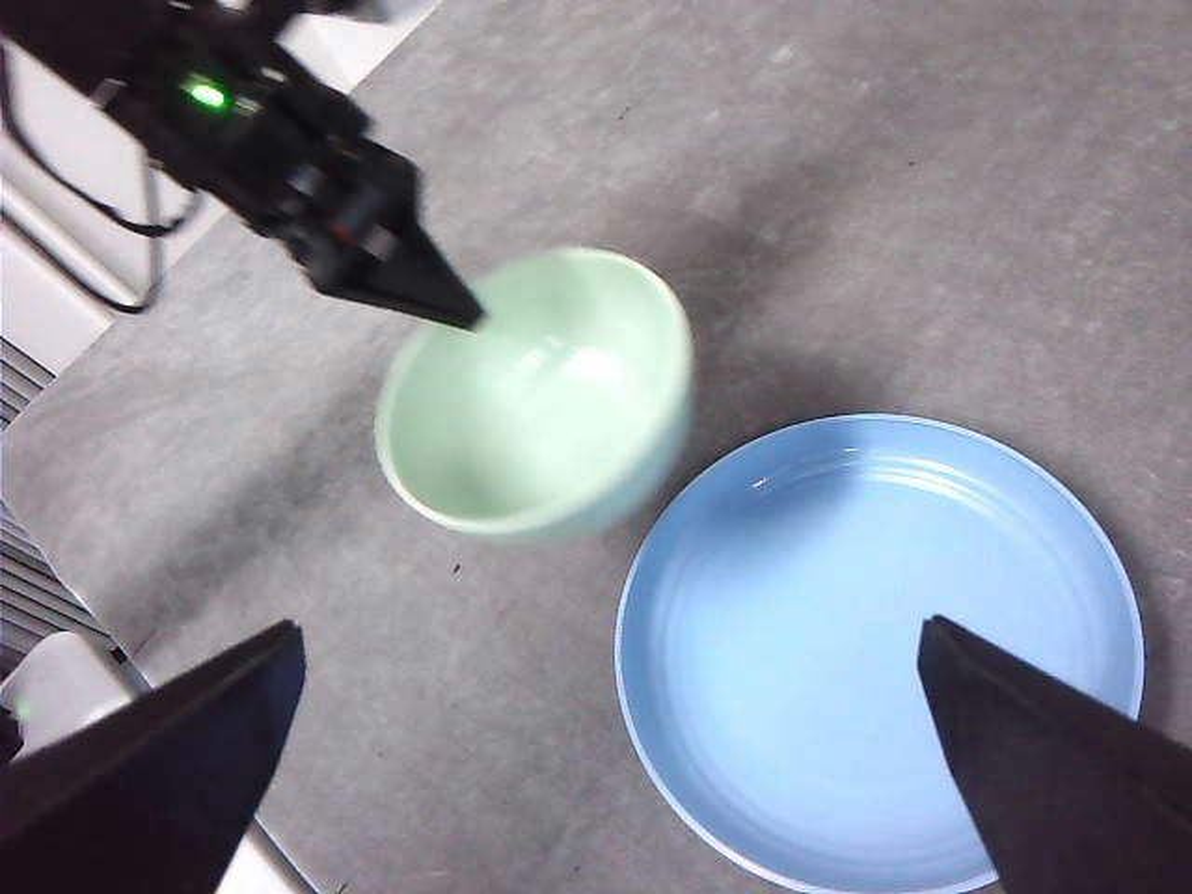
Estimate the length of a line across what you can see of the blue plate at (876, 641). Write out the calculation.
Actual size ≈ 19.8 cm
Opposite edges: (703, 839), (1033, 462)
Size in the image = √((1033 − 703)² + (839 − 462)²) = 501 px
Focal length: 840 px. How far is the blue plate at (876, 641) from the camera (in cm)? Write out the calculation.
Depth = focal length × actual size ÷ size in the image = 840 × 19.8 ÷ 501 = 33.2 cm
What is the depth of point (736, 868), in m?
0.326
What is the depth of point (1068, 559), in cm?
32.9
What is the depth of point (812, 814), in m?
0.320
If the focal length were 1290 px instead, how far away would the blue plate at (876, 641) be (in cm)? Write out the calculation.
Depth = focal length × actual size ÷ size in the image = 1290 × 19.8 ÷ 501 = 51.0 cm
